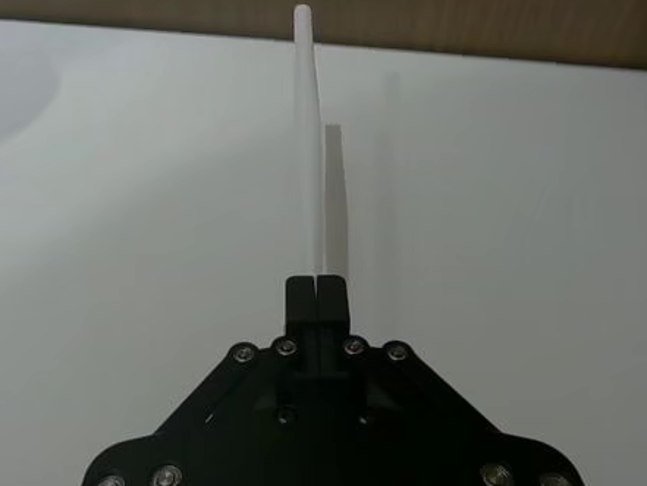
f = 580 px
The point at (41, 419) or the point at (354, 329): which one is nearer the camera? Reply in plain English.
=> Going with the point at (41, 419).
Depth reading at the point at (364, 322)? Reply in plain English.
=> Looks like 238 millimetres.
Estimate depth: the point at (206, 234). Reply in plain English.
=> It's 260 millimetres away.
So how far away from us is the point at (247, 338) in this picture? Reply in plain English.
=> Around 224 millimetres.
